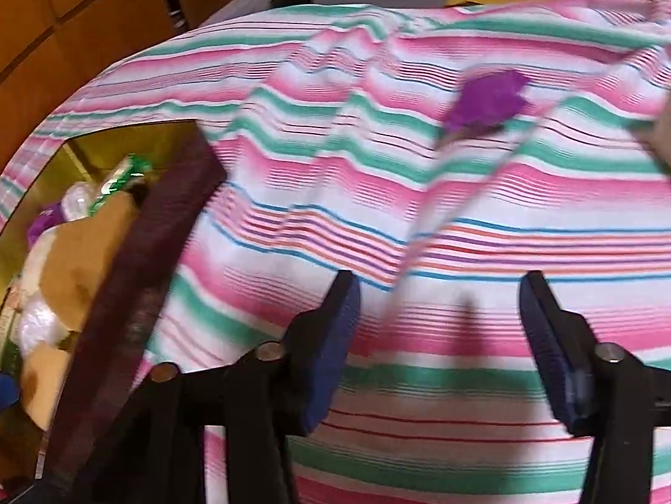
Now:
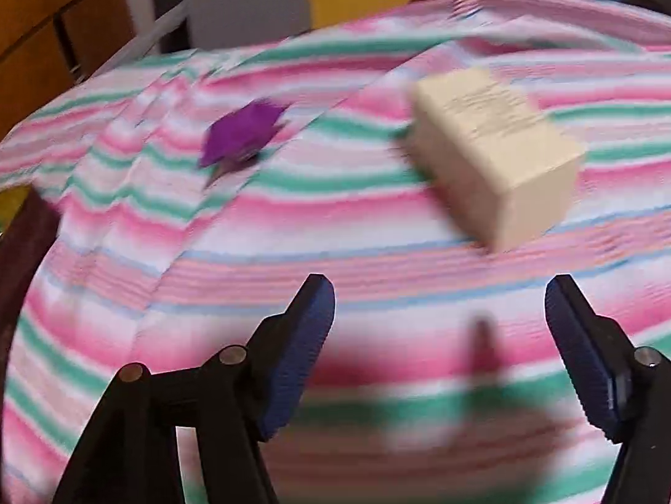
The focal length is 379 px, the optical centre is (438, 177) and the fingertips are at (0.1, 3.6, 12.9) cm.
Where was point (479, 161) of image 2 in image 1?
out of view
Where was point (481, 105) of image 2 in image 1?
out of view
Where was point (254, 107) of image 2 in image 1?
[510, 77]
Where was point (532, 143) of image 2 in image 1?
out of view
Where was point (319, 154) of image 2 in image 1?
[576, 133]
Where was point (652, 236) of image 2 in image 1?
out of view
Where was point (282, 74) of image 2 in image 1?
[490, 45]
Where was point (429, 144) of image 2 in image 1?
out of view
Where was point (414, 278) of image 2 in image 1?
out of view
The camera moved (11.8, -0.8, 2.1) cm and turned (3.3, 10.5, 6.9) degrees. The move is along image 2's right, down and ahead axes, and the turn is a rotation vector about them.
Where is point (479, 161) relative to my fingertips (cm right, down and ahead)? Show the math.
Same point in image 1: out of view, so can't triangulate
Depth by eye ≈ 16.5 cm
Right of the camera = (x - centre x) * depth / focal length = (479 - 438) * 16.5 / 379 = 1.8 cm
Down from the camera = (y - centre y) * depth / focal length = (161 - 177) * 16.5 / 379 = -0.7 cm
From the fingertips = (right, down, depth) - fingertips = (1.8, -0.7, 16.5) - (0.1, 3.6, 12.9) = (1.7, -4.3, 3.6) cm
If I closed now, would that point be between the fingertips? no
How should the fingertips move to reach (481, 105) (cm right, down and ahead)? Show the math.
Same point in image 1: out of view, so can't triangulate
Depth by eye ≈ 19.5 cm
Right of the camera = (x - centre x) * depth / focal length = (481 - 438) * 19.5 / 379 = 2.2 cm
Down from the camera = (y - centre y) * depth / focal length = (105 - 177) * 19.5 / 379 = -3.7 cm
From the fingertips = (right, down, depth) - fingertips = (2.2, -3.7, 19.5) - (0.1, 3.6, 12.9) = (2.1, -7.3, 6.6) cm
If I closed now, would that point be between the fingertips? no
